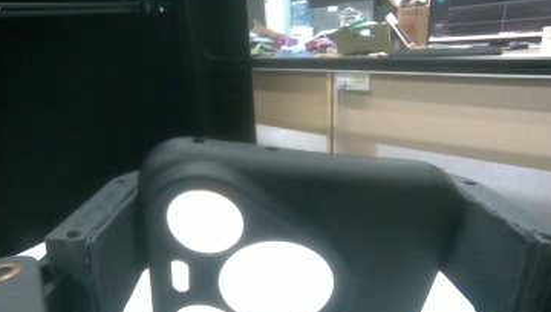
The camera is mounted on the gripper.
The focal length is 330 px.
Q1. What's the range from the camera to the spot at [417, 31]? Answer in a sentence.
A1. Its depth is about 1.70 m.

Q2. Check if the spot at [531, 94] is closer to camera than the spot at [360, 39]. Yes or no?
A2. yes

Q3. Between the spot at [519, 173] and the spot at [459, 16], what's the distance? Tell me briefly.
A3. roughly 0.88 m

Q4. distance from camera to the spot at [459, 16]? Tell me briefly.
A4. Somewhere near 1.60 m.

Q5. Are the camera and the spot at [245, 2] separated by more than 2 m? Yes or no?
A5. no

